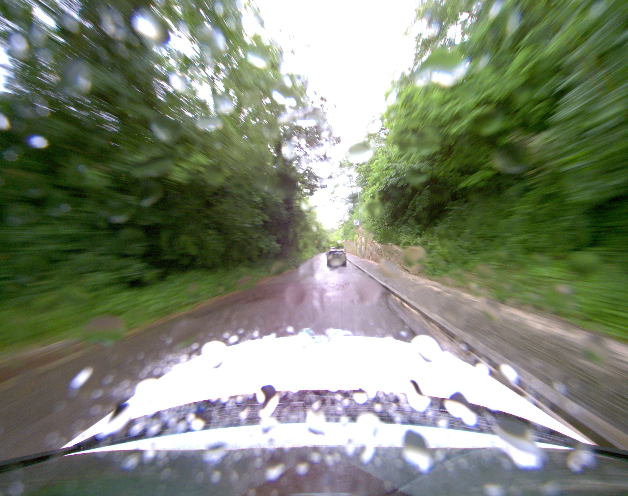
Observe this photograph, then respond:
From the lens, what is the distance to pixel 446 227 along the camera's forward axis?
1086 cm

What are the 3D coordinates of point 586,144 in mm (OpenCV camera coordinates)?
(3234, -1213, 2838)

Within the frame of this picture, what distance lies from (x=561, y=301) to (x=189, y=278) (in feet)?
28.5

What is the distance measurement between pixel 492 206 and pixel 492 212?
0.20 m

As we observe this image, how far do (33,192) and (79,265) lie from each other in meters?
1.45

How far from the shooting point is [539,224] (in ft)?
19.4

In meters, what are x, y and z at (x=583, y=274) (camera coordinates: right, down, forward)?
(4.85, 0.50, 4.30)

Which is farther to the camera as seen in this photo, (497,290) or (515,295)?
(497,290)

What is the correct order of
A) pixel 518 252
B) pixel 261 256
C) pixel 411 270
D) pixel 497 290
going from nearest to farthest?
pixel 497 290 < pixel 518 252 < pixel 411 270 < pixel 261 256

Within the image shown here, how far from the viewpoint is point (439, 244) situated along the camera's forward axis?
9746 millimetres

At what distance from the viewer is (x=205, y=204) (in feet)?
37.8

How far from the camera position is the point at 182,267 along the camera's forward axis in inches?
347

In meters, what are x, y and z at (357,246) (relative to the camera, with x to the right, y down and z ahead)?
(5.59, -0.07, 33.90)

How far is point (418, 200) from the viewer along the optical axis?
12600 millimetres

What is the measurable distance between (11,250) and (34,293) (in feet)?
2.66

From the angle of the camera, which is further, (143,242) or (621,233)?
(143,242)

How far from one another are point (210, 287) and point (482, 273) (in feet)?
27.6

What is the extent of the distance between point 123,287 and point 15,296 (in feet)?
4.88

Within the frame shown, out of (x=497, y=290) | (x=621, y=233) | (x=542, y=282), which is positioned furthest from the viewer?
(x=497, y=290)

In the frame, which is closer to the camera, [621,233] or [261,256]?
[621,233]

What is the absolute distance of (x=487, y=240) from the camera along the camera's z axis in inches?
303

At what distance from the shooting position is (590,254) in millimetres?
4585

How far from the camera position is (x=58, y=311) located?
164 inches
